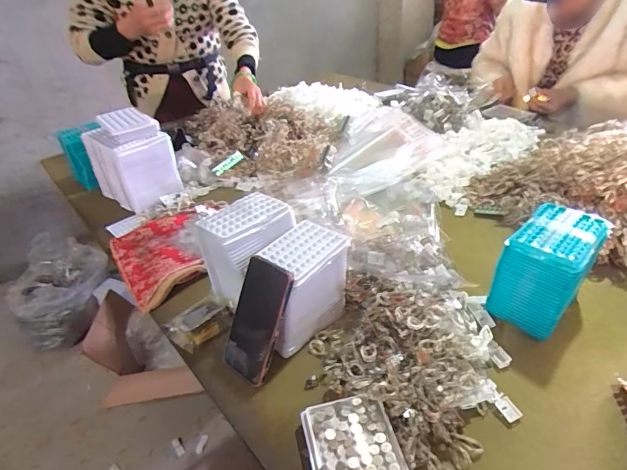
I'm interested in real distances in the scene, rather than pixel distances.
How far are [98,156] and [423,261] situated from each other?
741 mm

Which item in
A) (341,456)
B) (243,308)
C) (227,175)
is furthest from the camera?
(227,175)

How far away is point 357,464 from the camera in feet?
1.42

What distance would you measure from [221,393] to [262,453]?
0.10 metres

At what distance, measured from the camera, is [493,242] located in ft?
2.49

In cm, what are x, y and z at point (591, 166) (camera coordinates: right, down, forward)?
(49.5, -12.2, 70.8)

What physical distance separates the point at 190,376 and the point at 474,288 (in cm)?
84.8

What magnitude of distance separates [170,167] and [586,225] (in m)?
0.83

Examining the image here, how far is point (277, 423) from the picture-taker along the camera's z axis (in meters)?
0.50

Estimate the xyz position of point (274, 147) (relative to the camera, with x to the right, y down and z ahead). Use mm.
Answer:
(-100, -225, 1020)

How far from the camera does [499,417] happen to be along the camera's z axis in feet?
1.60

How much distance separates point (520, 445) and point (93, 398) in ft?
4.46

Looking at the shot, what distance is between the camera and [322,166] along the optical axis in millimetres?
1051

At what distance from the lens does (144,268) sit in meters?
0.75

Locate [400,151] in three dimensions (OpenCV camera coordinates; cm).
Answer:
(20.7, -19.8, 94.3)

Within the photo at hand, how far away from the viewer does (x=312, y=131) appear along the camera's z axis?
1127 millimetres

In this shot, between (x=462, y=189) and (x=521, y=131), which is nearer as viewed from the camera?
(x=462, y=189)

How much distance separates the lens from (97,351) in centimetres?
122.5

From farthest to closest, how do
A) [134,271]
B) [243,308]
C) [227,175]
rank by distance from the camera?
[227,175] > [134,271] > [243,308]

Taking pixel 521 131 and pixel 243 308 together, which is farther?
pixel 521 131

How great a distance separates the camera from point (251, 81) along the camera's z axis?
1119mm

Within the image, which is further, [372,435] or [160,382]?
[160,382]

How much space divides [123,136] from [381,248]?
1.980 feet
